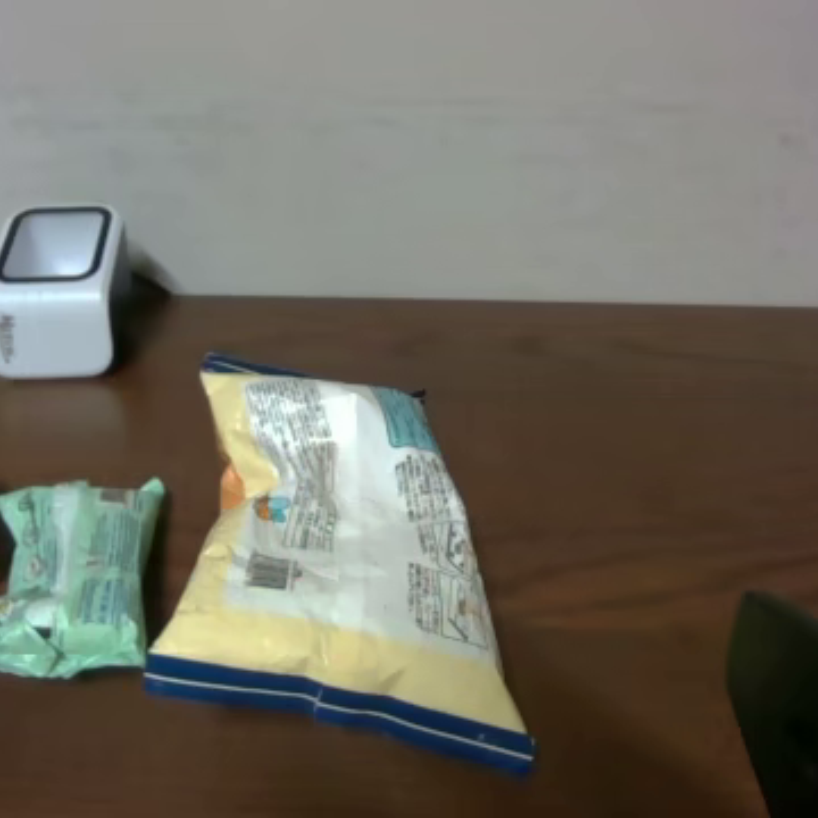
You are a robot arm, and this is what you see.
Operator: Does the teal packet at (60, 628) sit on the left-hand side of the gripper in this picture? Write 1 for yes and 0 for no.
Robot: 1
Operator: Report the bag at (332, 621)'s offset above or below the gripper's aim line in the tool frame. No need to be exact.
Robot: The up/down move of the end effector in its own frame that lines it up with the bag at (332, 621) is 10 cm down.
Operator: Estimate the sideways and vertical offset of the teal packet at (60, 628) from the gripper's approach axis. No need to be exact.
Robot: Move the gripper 10 cm to the left and 12 cm down.
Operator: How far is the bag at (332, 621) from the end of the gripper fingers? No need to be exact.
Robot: About 15 cm straight-line.
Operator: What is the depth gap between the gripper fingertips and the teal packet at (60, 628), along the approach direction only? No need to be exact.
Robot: The teal packet at (60, 628) is 14 cm ahead.
